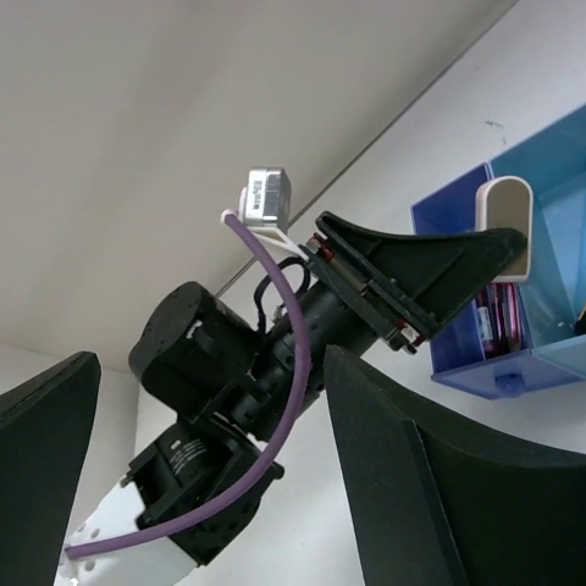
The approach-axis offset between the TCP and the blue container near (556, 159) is 24 cm.
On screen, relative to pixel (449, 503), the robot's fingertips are higher.
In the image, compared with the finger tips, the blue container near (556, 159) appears higher.
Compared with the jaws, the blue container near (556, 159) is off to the right.
